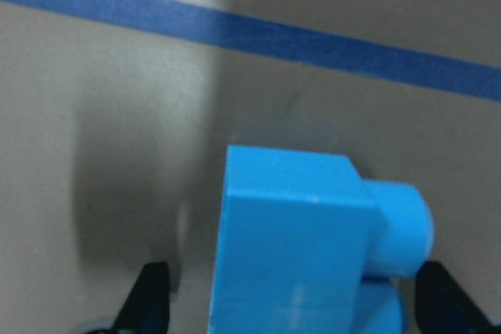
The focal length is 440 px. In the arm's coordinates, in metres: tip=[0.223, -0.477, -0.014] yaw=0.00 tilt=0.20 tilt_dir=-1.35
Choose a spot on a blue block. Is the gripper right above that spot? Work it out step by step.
Blue block: at (308, 229)
Going straight down, the gripper lands at: (294, 270)
Gap right in the image ~ -0.003 m
Gap up in the image ~ 0.044 m
Image right, in the arm's axes = (cos(yaw), sin(yaw)) = (cos(0.00), sin(0.00)) = (1.000, 0.000)
Image up, in the arm's axes = (-sin(yaw), cos(yaw)) = (0.000, 1.000)
Move = gap right * image right + gap up * image up = -0.003 * (1.000, 0.000) + 0.044 * (0.000, 1.000) = (-0.003, 0.044) m
Target = tip + move = (0.223, -0.477) + (-0.003, 0.044) = (0.220, -0.433) m
Length of the move = sqrt((-0.003)**2 + 0.044**2) = 0.044 m
Lined up (within 0.02 m)? 0.044 >= 0.02, so no
